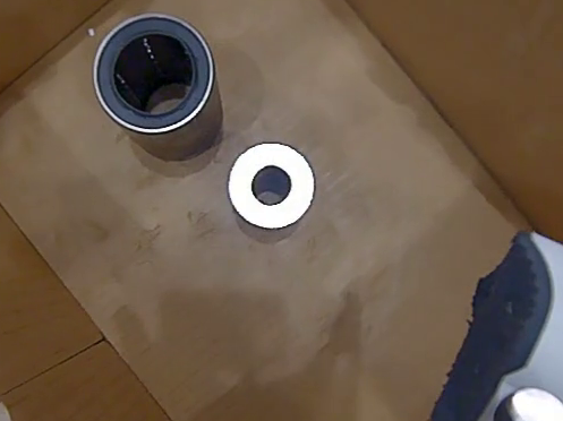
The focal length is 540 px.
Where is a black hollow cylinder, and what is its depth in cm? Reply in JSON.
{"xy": [155, 83], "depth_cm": 27.8}
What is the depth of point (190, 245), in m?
0.290
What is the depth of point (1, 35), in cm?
25.4
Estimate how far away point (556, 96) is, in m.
0.198
